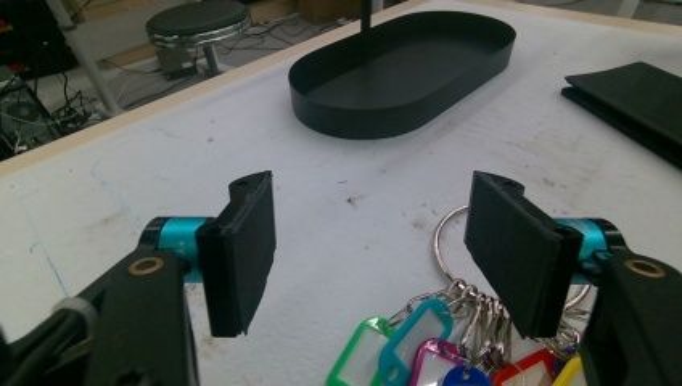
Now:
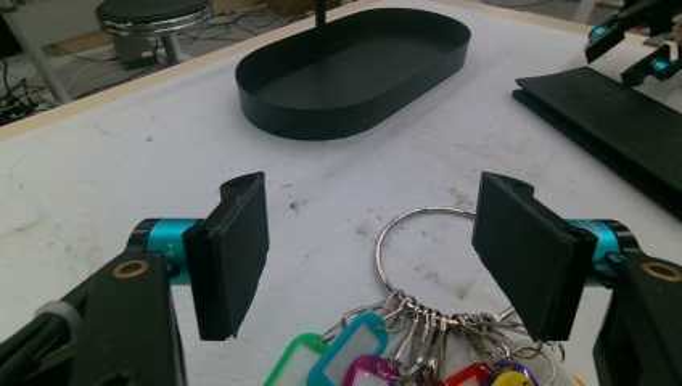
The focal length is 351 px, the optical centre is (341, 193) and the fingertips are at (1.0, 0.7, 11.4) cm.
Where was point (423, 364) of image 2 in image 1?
[492, 346]
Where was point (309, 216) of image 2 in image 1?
[366, 210]
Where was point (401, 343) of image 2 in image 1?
[466, 328]
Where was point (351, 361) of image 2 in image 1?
[419, 343]
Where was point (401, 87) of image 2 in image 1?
[448, 87]
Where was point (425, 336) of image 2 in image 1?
[489, 323]
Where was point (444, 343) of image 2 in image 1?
[509, 330]
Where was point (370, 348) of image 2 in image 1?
[437, 332]
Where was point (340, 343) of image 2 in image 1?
[407, 326]
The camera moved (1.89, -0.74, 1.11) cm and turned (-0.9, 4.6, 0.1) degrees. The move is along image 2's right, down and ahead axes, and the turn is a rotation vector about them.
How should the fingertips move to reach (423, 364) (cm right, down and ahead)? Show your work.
Match in image 1: (492, 346)
Lens distortion: small
Corrected for the turn = (492, 346) rotated by (0.9, -4.6, -0.1) degrees = (459, 335)
Shift in x = 459 − 423 = 36 px
Pixels from centre = 459 − 341 = 118 px
Depth = (focal length × move right − pixels from centre × move ahead) / shift = (351 × 1.89 − 118 × 1.11) / 36 = (663.39 − 130.98) / 36 = 532.41 / 36 = 14.8 cm
Right of the camera = (x − centre x) × depth / focal length = (423 − 341) × 14.8 / 351 = 3.5 cm
Down from the camera = (y − centre y) × depth / focal length = (364 − 193) × 14.8 / 351 = 7.2 cm
From the fingertips = (right, down, depth) − fingertips = (3.5, 7.2, 14.8) − (1.0, 0.7, 11.4) = (2.5, 6.5, 3.4) cm
Between the fingers? no
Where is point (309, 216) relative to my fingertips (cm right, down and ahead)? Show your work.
Match in image 1: (366, 210)
Lens distortion: small
Corrected for the turn = (366, 210) rotated by (0.9, -4.6, -0.1) degrees = (338, 204)
Shift in x = 338 − 309 = 29 px
Pixels from centre = 338 − 341 = -3 px
Depth = (focal length × move right − pixels from centre × move ahead) / shift = (351 × 1.89 − (-3) × 1.11) / 29 = (663.39 − (-3.33)) / 29 = 666.72 / 29 = 23.0 cm
Right of the camera = (x − centre x) × depth / focal length = (309 − 341) × 23.0 / 351 = -2.1 cm
Down from the camera = (y − centre y) × depth / focal length = (216 − 193) × 23.0 / 351 = 1.5 cm
From the fingertips = (right, down, depth) − fingertips = (-2.1, 1.5, 23.0) − (1.0, 0.7, 11.4) = (-3.1, 0.8, 11.6) cm
Between the fingers? no
